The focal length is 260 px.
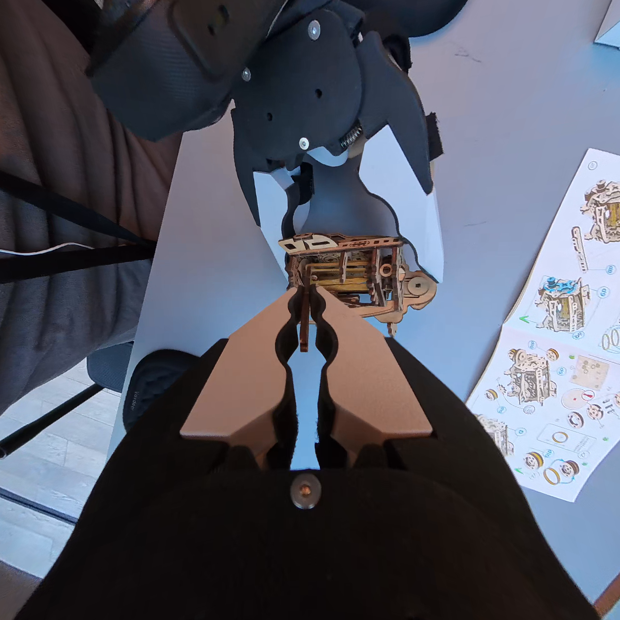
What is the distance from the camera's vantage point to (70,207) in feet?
0.661

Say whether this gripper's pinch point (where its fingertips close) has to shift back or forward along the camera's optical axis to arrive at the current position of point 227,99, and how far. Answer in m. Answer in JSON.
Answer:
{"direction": "back", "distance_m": 0.065}

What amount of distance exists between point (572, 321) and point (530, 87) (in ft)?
0.644

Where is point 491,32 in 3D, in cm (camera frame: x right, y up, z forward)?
(14.1, 21.6, 20.2)

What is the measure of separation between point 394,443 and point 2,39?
1.056 ft

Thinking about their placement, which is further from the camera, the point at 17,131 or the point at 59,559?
the point at 17,131

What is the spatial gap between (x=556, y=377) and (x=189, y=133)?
40.7 cm

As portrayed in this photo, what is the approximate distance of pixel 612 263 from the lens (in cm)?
22.1

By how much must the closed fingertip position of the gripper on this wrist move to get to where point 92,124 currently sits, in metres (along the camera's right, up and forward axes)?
(-0.185, 0.146, 0.070)

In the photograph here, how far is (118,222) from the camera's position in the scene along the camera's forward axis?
252 mm

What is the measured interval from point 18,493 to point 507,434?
2.199m

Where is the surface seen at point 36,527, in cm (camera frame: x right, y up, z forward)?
(-145.5, -115.5, 138.3)

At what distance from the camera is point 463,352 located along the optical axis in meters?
0.252

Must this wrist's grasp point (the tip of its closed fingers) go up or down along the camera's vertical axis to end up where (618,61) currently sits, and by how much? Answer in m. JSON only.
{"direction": "up", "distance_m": 0.175}

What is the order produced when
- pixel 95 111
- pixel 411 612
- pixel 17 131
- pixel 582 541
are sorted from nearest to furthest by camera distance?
pixel 411 612 < pixel 17 131 < pixel 95 111 < pixel 582 541

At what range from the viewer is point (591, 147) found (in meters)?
0.209

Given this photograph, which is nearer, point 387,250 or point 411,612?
point 411,612

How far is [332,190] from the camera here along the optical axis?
0.237m

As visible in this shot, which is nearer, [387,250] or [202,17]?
[202,17]

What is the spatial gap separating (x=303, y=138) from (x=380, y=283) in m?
0.097

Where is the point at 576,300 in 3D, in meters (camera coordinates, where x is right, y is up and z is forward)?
(0.232, 0.008, 0.227)

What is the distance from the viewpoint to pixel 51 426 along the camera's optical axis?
4.116 feet

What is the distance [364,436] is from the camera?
6.5 centimetres

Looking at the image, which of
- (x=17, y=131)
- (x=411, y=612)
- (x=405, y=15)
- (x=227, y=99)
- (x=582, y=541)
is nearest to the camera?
(x=411, y=612)

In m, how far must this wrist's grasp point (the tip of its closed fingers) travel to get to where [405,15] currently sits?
0.225

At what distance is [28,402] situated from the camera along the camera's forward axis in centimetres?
123.0

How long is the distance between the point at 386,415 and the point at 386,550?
0.029 meters
